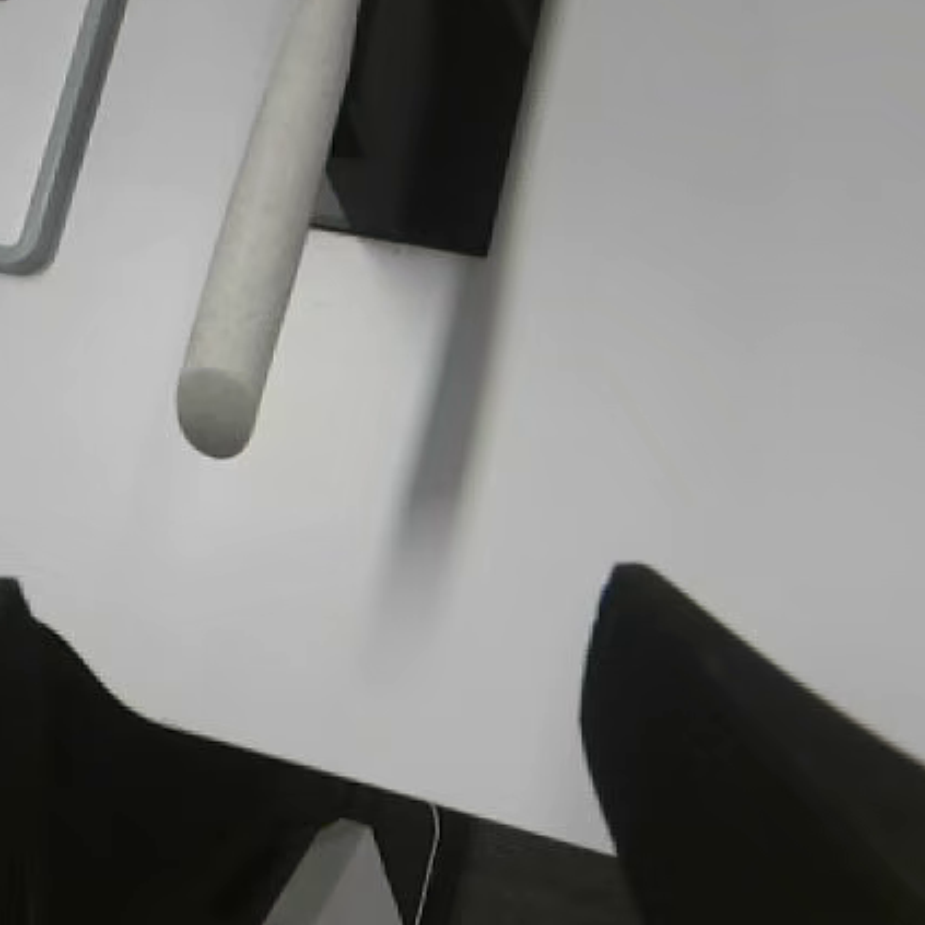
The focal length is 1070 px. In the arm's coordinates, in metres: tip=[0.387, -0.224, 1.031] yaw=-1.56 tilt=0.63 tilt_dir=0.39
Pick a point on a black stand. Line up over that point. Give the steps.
Black stand: at (442, 99)
Going straight down, the gripper lands at: (494, 615)
Gap right in the image ≈ -0.012 m
Gap up in the image ≈ 0.181 m
Image right, in the arm's axes = (cos(yaw), sin(yaw)) = (cos(-1.56), sin(-1.56)) = (0.011, -1.000)
Image up, in the arm's axes = (-sin(yaw), cos(yaw)) = (1.000, 0.011)
Move = gap right · image right + gap up · image up = -0.012 · (0.011, -1.000) + 0.181 · (1.000, 0.011) = (0.181, 0.014) m
Target = tip + move = (0.387, -0.224) + (0.181, 0.014) = (0.568, -0.210) m
Distance to move = √(0.181² + 0.014²) = 0.182 m
Lined up before moving (within 0.02 m)? 0.182 ≥ 0.02, so no
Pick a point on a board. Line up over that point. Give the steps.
Board: at (36, 165)
Going straight down, the gripper lands at: (494, 615)
Gap right in the image ≈ -0.164 m
Gap up in the image ≈ 0.168 m
Image right, in the arm's axes = (cos(yaw), sin(yaw)) = (cos(-1.56), sin(-1.56)) = (0.011, -1.000)
Image up, in the arm's axes = (-sin(yaw), cos(yaw)) = (1.000, 0.011)
Move = gap right · image right + gap up · image up = -0.164 · (0.011, -1.000) + 0.168 · (1.000, 0.011) = (0.166, 0.166) m
Target = tip + move = (0.387, -0.224) + (0.166, 0.166) = (0.553, -0.058) m
Distance to move = √(0.166² + 0.166²) = 0.235 m
Lined up before moving (within 0.02 m)? 0.235 ≥ 0.02, so no
